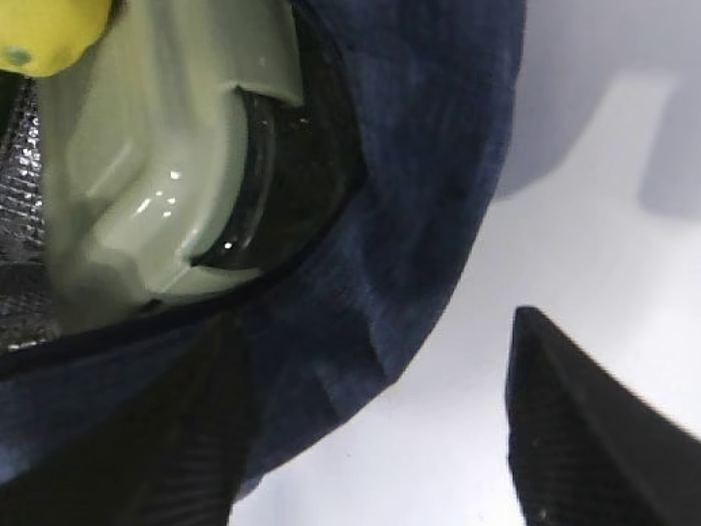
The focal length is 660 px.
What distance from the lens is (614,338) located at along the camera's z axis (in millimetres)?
179

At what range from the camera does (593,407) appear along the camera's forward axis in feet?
0.278

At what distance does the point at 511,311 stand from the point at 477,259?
0.065ft

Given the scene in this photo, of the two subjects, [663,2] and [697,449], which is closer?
[697,449]

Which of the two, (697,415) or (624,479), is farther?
(697,415)

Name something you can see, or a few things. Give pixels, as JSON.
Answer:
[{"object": "lunch box", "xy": [147, 145]}]

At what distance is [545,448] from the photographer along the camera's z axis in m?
0.096

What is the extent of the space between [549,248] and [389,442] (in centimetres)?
9.8

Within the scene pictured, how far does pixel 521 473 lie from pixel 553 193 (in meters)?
0.101

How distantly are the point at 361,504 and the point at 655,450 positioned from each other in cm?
19.9

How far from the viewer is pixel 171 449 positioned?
0.081 m

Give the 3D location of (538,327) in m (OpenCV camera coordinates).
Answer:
(0.030, 0.010, 0.107)

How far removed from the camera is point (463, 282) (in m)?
0.217

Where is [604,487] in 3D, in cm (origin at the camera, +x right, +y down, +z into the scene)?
(2.8, 2.4, 7.4)

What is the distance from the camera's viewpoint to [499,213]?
0.670 ft

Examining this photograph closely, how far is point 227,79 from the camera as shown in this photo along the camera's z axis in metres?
0.151

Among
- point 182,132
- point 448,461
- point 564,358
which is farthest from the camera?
point 448,461

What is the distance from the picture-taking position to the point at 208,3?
0.492ft
